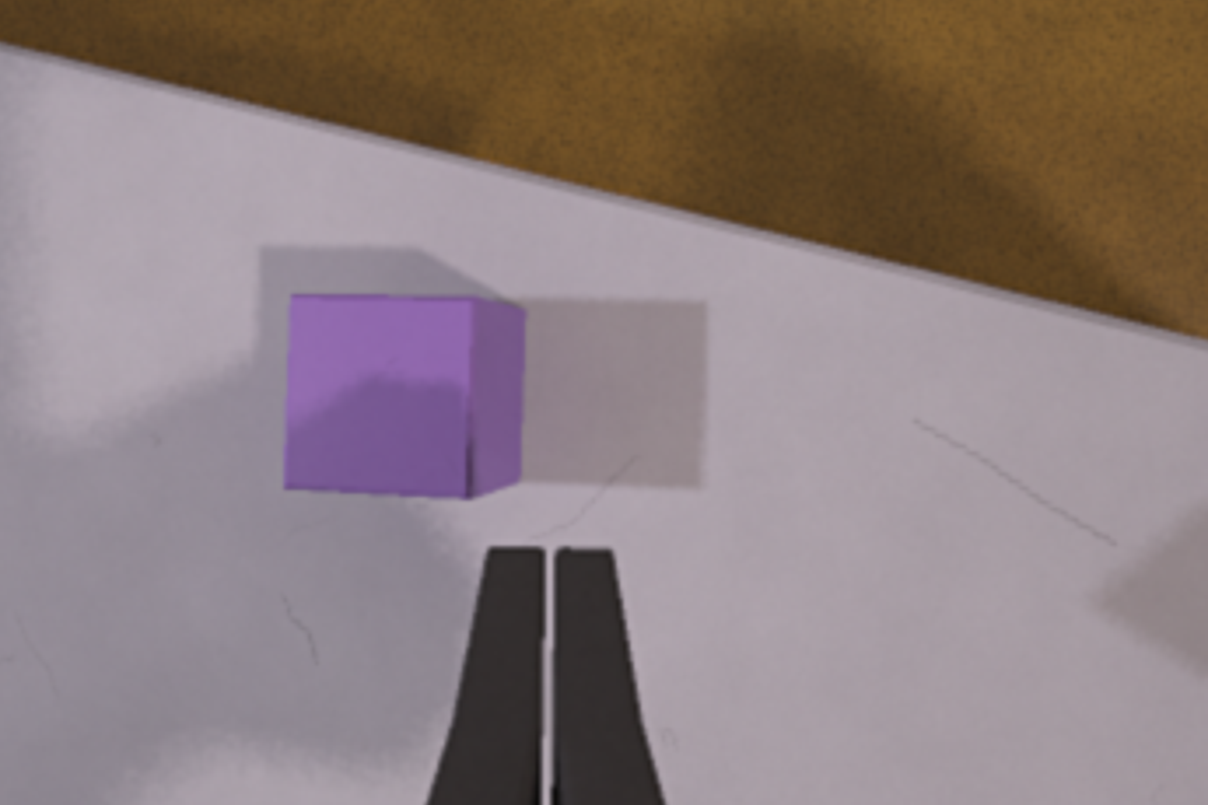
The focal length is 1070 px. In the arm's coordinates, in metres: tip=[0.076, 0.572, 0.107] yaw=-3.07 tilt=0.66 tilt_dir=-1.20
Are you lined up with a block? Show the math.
Block: at (404, 393)
Where the gripper would land if lowered straight down: (642, 525)
Offset right in the image ≈ -0.035 m
Offset up in the image ≈ 0.025 m
Image right, in the arm's axes = (cos(yaw), sin(yaw)) = (cos(-3.07), sin(-3.07)) = (-0.997, -0.072)
Image up, in the arm's axes = (-sin(yaw), cos(yaw)) = (0.072, -0.997)
Move = offset right * image right + offset up * image up = -0.035 * (-0.997, -0.072) + 0.025 * (0.072, -0.997) = (0.037, -0.022) m
Goal = tip + move = (0.076, 0.572) + (0.037, -0.022) = (0.113, 0.550) m
Length of the move = sqrt(0.037^2 + (-0.022)^2) = 0.043 m
Lined up (within 0.02 m)? 0.043 >= 0.02, so no
